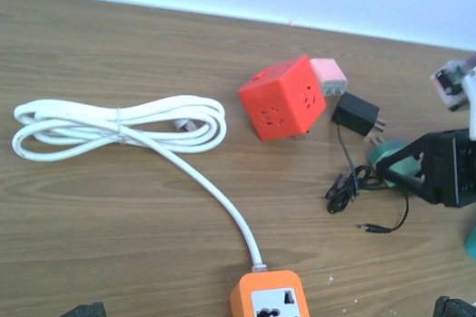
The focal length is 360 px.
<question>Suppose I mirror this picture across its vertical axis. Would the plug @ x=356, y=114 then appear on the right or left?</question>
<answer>Left</answer>
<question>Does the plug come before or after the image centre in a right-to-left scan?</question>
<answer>Before</answer>
